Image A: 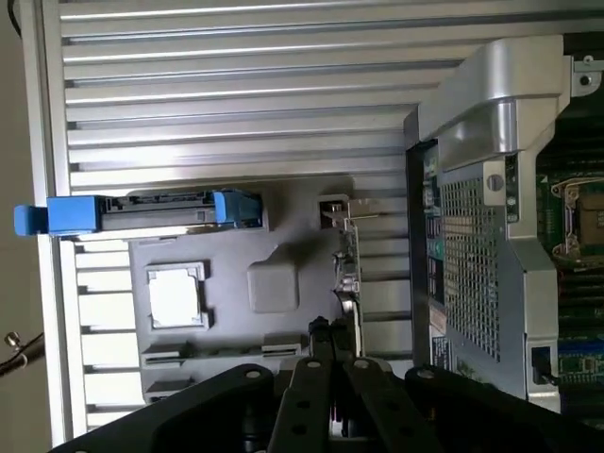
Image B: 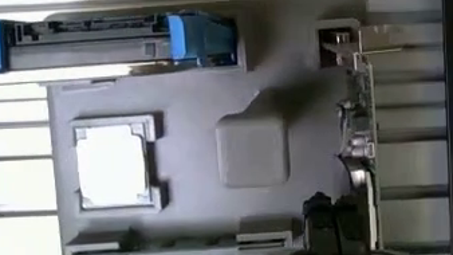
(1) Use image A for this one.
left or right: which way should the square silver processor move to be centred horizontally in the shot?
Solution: right
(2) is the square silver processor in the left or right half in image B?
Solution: left
